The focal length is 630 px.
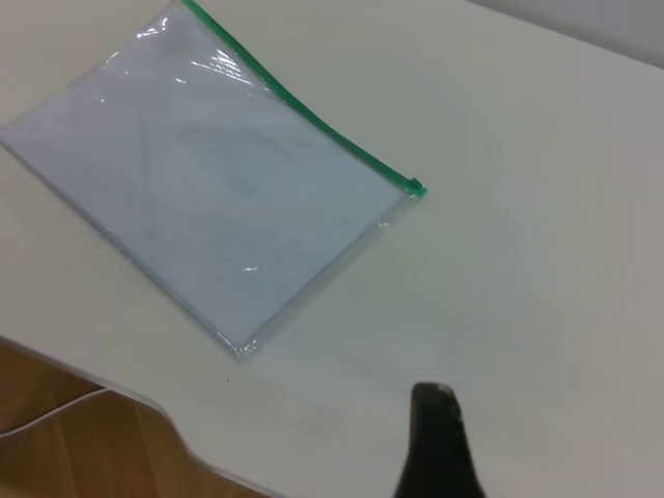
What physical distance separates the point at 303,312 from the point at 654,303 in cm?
30.4

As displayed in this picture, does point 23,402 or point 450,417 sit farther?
point 23,402

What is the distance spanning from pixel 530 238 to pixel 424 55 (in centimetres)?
23.9

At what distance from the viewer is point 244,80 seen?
2.062ft

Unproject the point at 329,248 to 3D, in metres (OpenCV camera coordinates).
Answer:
(0.003, -0.005, 0.540)

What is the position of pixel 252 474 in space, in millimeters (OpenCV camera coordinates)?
(-51, 152, 438)

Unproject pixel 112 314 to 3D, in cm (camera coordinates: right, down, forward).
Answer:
(-16.4, 4.7, 48.7)

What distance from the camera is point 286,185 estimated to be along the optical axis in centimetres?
56.9

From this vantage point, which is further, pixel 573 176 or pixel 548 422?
pixel 573 176

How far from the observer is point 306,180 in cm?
57.5

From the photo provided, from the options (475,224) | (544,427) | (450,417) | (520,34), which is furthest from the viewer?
(520,34)

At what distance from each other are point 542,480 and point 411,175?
0.925 feet

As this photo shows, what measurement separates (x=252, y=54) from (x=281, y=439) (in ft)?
1.289

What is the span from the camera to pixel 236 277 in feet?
1.691

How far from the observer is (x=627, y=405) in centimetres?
49.8

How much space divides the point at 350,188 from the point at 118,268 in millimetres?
212

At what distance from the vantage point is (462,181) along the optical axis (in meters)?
0.595

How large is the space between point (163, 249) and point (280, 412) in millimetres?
167

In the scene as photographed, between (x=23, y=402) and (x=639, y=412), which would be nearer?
(x=639, y=412)

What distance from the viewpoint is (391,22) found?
699 millimetres

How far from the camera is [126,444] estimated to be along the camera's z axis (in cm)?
115.3

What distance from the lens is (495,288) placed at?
1.765 ft

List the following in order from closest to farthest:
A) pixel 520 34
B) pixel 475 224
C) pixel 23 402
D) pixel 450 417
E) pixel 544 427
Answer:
pixel 450 417 → pixel 544 427 → pixel 475 224 → pixel 520 34 → pixel 23 402
